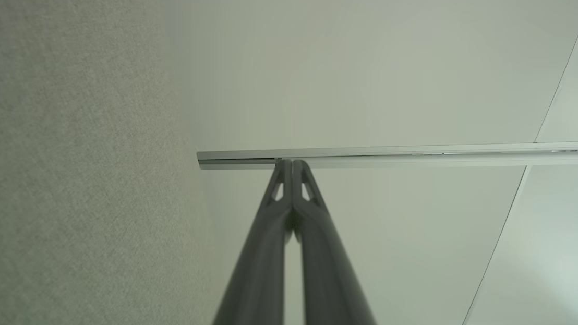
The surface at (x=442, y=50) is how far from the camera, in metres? 0.609
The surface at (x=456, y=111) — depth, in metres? 0.680
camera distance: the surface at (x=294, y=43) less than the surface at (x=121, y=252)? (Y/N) N
